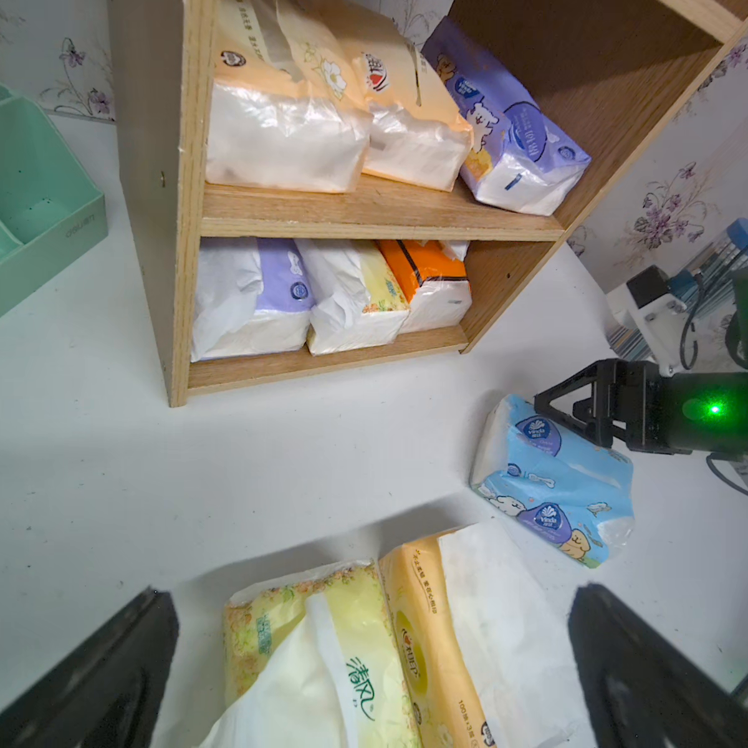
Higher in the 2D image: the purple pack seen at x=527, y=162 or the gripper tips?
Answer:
The purple pack seen at x=527, y=162
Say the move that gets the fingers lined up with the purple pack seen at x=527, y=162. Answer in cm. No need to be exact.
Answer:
Right: 11 cm; up: 8 cm
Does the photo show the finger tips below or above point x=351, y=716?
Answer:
Above
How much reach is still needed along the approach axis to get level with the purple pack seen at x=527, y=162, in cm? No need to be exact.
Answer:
27 cm
